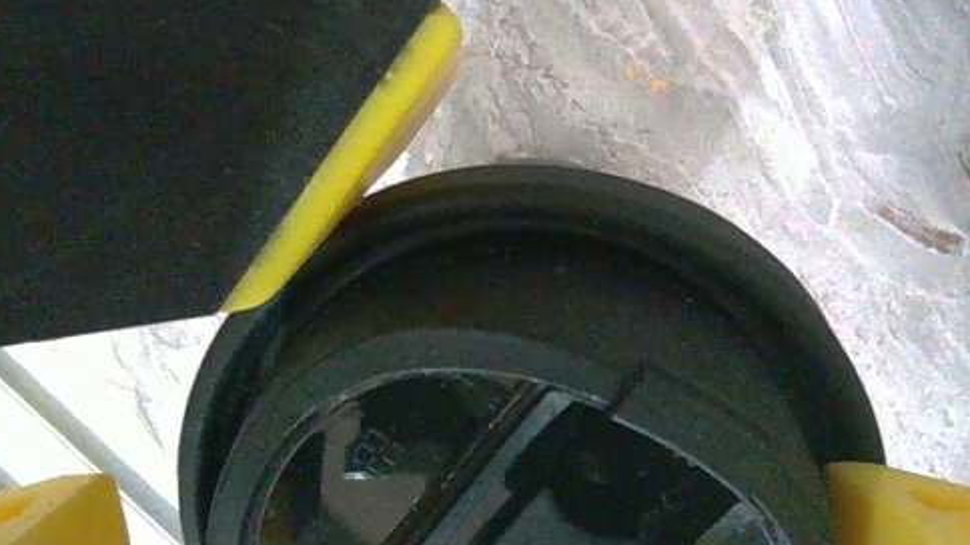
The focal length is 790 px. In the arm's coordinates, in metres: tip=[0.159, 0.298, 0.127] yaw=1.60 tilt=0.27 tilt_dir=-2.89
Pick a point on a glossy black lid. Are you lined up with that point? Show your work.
Glossy black lid: pixel (518, 329)
Spot straight below the gripper: (468, 505)
Offset right in the image ≈ 0.006 m
Offset up in the image ≈ 0.026 m
Image right, in the arm's axes = (cos(yaw), sin(yaw)) = (cos(1.60), sin(1.60)) = (-0.029, 1.000)
Image up, in the arm's axes = (-sin(yaw), cos(yaw)) = (-1.000, -0.029)
Move = offset right × image right + offset up × image up = 0.006 × (-0.029, 1.000) + 0.026 × (-1.000, -0.029) = (-0.026, 0.005) m
Target = tip + move = (0.159, 0.298) + (-0.026, 0.005) = (0.133, 0.303) m
Distance to move = √((-0.026)² + 0.005²) = 0.026 m
Lined up (within 0.02 m)? 0.026 ≥ 0.02, so no
